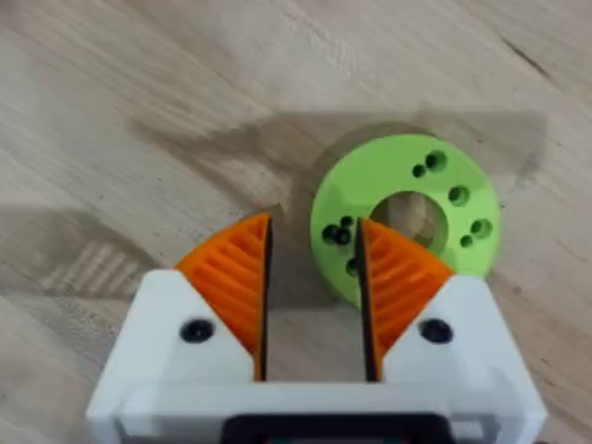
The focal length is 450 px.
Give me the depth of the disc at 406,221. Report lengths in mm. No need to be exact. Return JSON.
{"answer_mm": 225}
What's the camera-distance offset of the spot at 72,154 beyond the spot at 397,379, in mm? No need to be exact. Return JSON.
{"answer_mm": 104}
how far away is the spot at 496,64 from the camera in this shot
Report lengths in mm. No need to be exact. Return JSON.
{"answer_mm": 216}
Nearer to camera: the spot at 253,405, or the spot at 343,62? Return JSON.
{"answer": "spot at 253,405"}
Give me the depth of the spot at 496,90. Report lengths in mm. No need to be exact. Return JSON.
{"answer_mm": 217}
